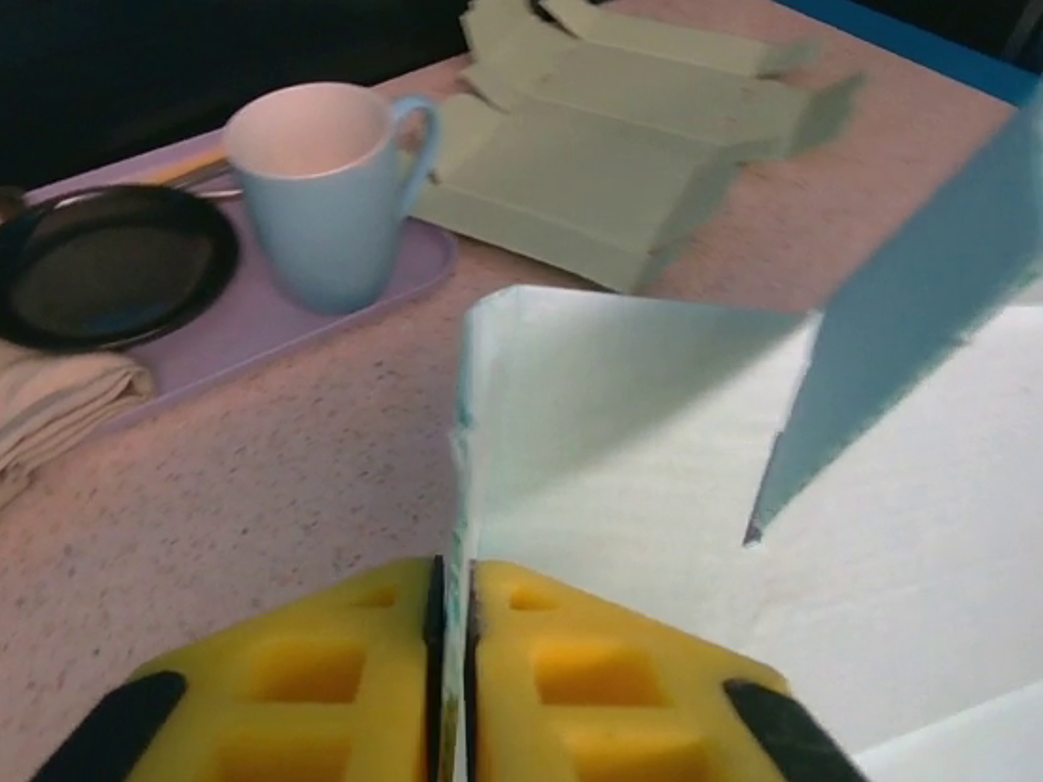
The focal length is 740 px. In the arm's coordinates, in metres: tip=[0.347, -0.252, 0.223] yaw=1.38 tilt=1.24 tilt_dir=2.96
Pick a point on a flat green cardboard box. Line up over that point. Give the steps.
Flat green cardboard box: at (614, 159)
Where the gripper would land: below the image
Offset right in the image ~ 0.099 m
Offset up in the image ~ 0.389 m
Image right, in the arm's axes = (cos(yaw), sin(yaw)) = (cos(1.38), sin(1.38)) = (0.190, 0.982)
Image up, in the arm's axes = (-sin(yaw), cos(yaw)) = (-0.982, 0.190)
Move = offset right * image right + offset up * image up = 0.099 * (0.190, 0.982) + 0.389 * (-0.982, 0.190) = (-0.363, 0.171) m
New position = tip + move = (0.347, -0.252) + (-0.363, 0.171) = (-0.016, -0.081) m
Length of the move = sqrt((-0.363)**2 + 0.171**2) = 0.401 m
Lined up to begin with (within 0.02 m)? 0.401 >= 0.02, so no
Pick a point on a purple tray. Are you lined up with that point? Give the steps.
Purple tray: at (218, 355)
Where the gripper would land: below the image
Offset right in the image ~ -0.135 m
Offset up in the image ~ 0.223 m
Image right, in the arm's axes = (cos(yaw), sin(yaw)) = (cos(1.38), sin(1.38)) = (0.190, 0.982)
Image up, in the arm's axes = (-sin(yaw), cos(yaw)) = (-0.982, 0.190)
Move = offset right * image right + offset up * image up = -0.135 * (0.190, 0.982) + 0.223 * (-0.982, 0.190) = (-0.245, -0.090) m
New position = tip + move = (0.347, -0.252) + (-0.245, -0.090) = (0.102, -0.342) m
Length of the move = sqrt((-0.245)**2 + (-0.090)**2) = 0.261 m
Lined up (within 0.02 m)? 0.261 >= 0.02, so no
